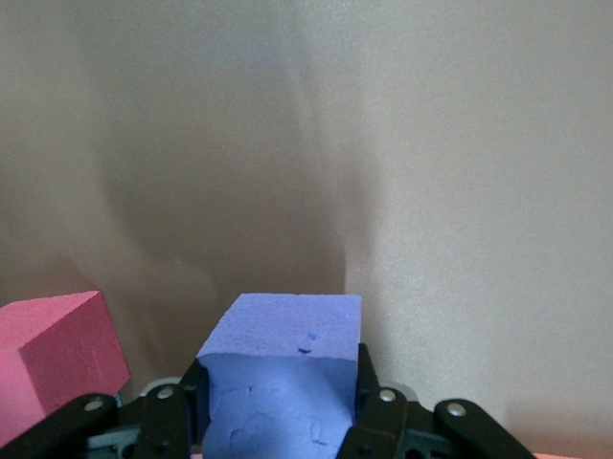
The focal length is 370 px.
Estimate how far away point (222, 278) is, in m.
0.21
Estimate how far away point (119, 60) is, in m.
0.18
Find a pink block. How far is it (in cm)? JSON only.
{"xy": [60, 351], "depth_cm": 18.1}
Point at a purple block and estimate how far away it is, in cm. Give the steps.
Position in the image: (280, 356)
Edge pixels: (210, 376), (356, 376)
Span in the image = 356 − 210 = 146 px
Real span ≈ 5.1 cm
Distance = focal length × real span ÷ span in the image = 370 × 5.1 ÷ 146 = 12.9 cm
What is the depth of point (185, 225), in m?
0.20
